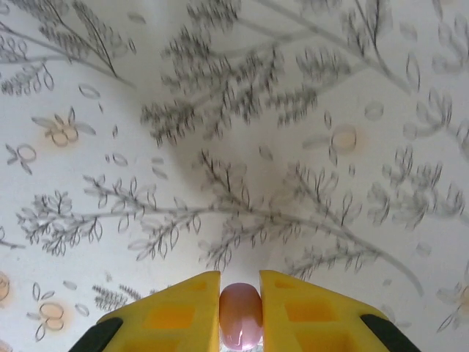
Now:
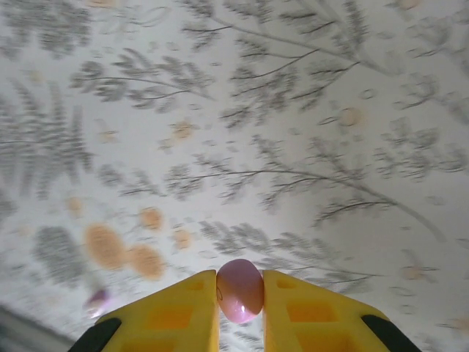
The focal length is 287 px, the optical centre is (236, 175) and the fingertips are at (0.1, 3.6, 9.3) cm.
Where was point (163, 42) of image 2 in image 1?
out of view
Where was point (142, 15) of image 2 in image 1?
out of view
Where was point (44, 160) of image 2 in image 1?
out of view
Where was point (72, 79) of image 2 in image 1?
out of view
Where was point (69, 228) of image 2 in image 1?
out of view
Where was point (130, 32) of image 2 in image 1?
out of view
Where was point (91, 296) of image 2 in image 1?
out of view
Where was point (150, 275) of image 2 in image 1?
out of view
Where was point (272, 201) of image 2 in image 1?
[222, 255]
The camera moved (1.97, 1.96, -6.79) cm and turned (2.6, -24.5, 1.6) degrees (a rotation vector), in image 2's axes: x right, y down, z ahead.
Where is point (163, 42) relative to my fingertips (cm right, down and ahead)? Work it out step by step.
Match in image 1: out of view, so can't triangulate
Depth by eye ≈ 16.9 cm
Right of the camera = (x − centre x) × depth / focal length = (163 − 236) × 16.9 / 287 = -4.3 cm
Down from the camera = (y − centre y) × depth / focal length = (42 − 175) × 16.9 / 287 = -7.8 cm
From the fingertips = (right, down, depth) − fingertips = (-4.3, -7.8, 16.9) − (0.1, 3.6, 9.3) = (-4.4, -11.4, 7.6) cm
Between the fingers? no
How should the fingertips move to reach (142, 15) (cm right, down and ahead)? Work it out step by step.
Match in image 1: out of view, so can't triangulate
Depth by eye ≈ 17.0 cm
Right of the camera = (x − centre x) × depth / focal length = (142 − 236) × 17.0 / 287 = -5.6 cm
Down from the camera = (y − centre y) × depth / focal length = (15 − 175) × 17.0 / 287 = -9.5 cm
From the fingertips = (right, down, depth) − fingertips = (-5.6, -9.5, 17.0) − (0.1, 3.6, 9.3) = (-5.7, -13.1, 7.7) cm
Between the fingers? no
